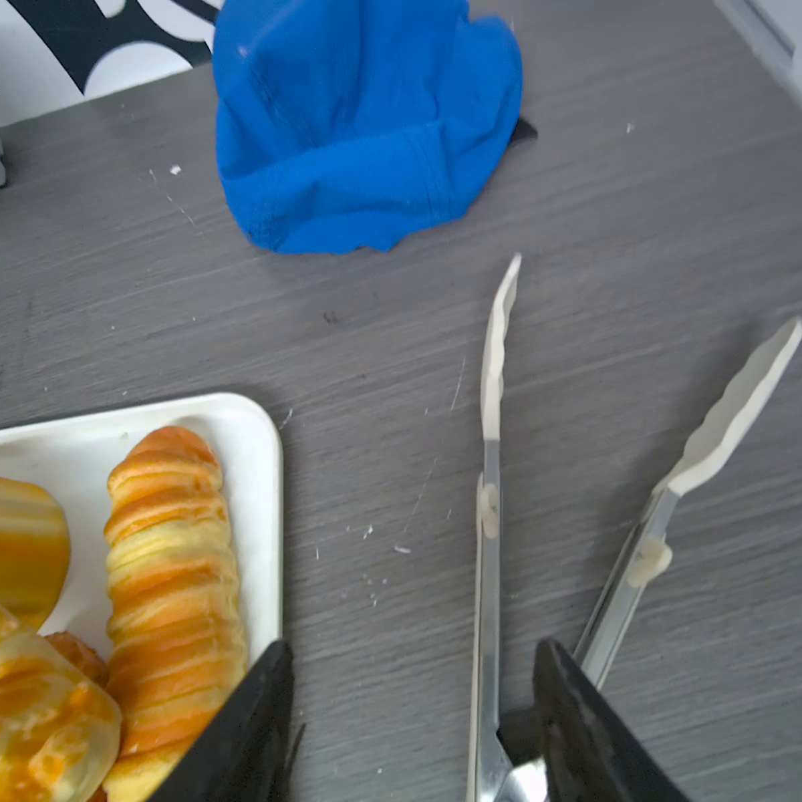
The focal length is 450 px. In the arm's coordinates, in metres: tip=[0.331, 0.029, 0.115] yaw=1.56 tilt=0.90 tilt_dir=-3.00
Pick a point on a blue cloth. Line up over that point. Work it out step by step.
Blue cloth: pixel (366, 93)
Spot straight below the gripper: (458, 642)
Error right in the picture ≈ -0.044 m
Error up in the picture ≈ 0.310 m
Picture right, in the arm's axes = (cos(yaw), sin(yaw)) = (cos(1.56), sin(1.56)) = (0.011, 1.000)
Picture up, in the arm's axes = (-sin(yaw), cos(yaw)) = (-1.000, 0.011)
Move = error right * picture right + error up * picture up = -0.044 * (0.011, 1.000) + 0.310 * (-1.000, 0.011) = (-0.310, -0.041) m
Target = tip + move = (0.331, 0.029) + (-0.310, -0.041) = (0.021, -0.012) m
Length of the move = sqrt((-0.310)^2 + (-0.041)^2) = 0.313 m
Lined up to begin with (within 0.02 m)? 0.313 >= 0.02, so no
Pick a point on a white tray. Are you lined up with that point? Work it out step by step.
White tray: pixel (63, 455)
Spot straight below the gripper: (458, 642)
Error right in the picture ≈ -0.210 m
Error up in the picture ≈ 0.087 m
Picture right, in the arm's axes = (cos(yaw), sin(yaw)) = (cos(1.56), sin(1.56)) = (0.011, 1.000)
Picture up, in the arm's axes = (-sin(yaw), cos(yaw)) = (-1.000, 0.011)
Move = error right * picture right + error up * picture up = -0.210 * (0.011, 1.000) + 0.087 * (-1.000, 0.011) = (-0.089, -0.209) m
Target = tip + move = (0.331, 0.029) + (-0.089, -0.209) = (0.242, -0.180) m
Length of the move = sqrt((-0.089)^2 + (-0.209)^2) = 0.227 m
Lined up (within 0.02 m)? 0.227 >= 0.02, so no
